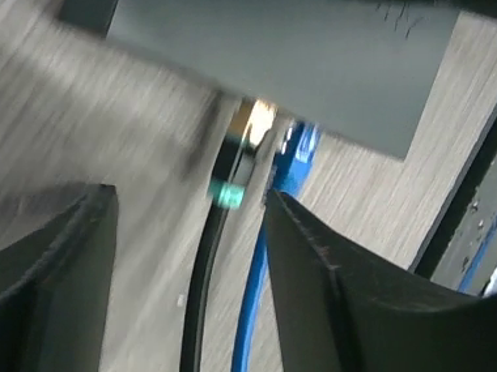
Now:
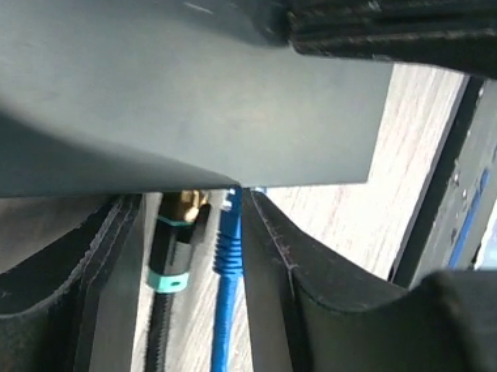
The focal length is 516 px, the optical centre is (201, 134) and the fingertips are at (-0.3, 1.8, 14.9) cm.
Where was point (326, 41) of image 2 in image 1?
out of view
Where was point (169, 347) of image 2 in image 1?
[214, 269]
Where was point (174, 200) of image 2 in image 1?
[242, 119]
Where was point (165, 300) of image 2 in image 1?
[219, 217]
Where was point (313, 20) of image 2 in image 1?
out of view
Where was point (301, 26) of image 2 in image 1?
out of view
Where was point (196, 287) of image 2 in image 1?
[244, 218]
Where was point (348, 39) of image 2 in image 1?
out of view
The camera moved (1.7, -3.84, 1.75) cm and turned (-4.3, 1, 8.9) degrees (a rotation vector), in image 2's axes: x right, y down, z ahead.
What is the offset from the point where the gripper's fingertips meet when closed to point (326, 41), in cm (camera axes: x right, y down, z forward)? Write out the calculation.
Match in image 1: out of view, so can't triangulate
Depth by eye ≈ 13.6 cm
Right of the camera = (x - centre x) × depth / focal length = (326 - 201) × 13.6 / 516 = 3.3 cm
Down from the camera = (y - centre y) × depth / focal length = (41 - 134) × 13.6 / 516 = -2.5 cm
Offset = (right, down, depth) - fingertips = (3.3, -2.5, 13.6) - (-0.3, 1.8, 14.9) = (3.6, -4.3, -1.3) cm
Between the fingers? no
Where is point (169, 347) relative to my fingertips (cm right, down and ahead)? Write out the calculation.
Match in image 1: (214, 269)
Lens distortion: small
With the camera's turn undone = (214, 269) rotated by (4.3, -1, -8.9) degrees = (222, 226)
Disparity in y = 226 - 347 = -121 px
Pixels from centre = 226 - 134 = 92 px
Depth = (focal length × move down - pixels from centre × move ahead) / disparity = (516 × (-3.84) - 92 × 1.75) / (-121) = (-1981.44 - 161) / (-121) = -2142.44 / (-121) = 17.7 cm
Right of the camera = (x - centre x) × depth / focal length = (169 - 201) × 17.7 / 516 = -1.1 cm
Down from the camera = (y - centre y) × depth / focal length = (347 - 134) × 17.7 / 516 = 7.3 cm
Offset = (right, down, depth) - fingertips = (-1.1, 7.3, 17.7) - (-0.3, 1.8, 14.9) = (-0.8, 5.5, 2.8) cm
Between the fingers? no
